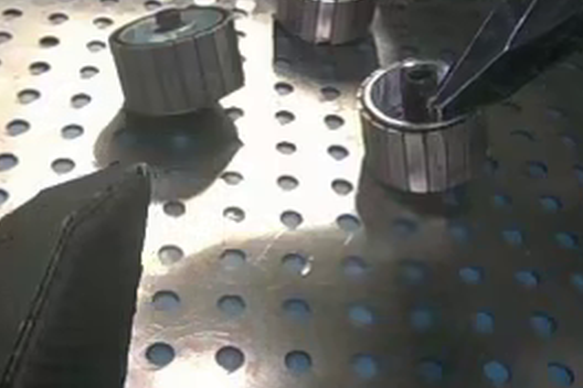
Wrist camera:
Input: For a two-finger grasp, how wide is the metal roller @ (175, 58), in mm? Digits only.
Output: 35
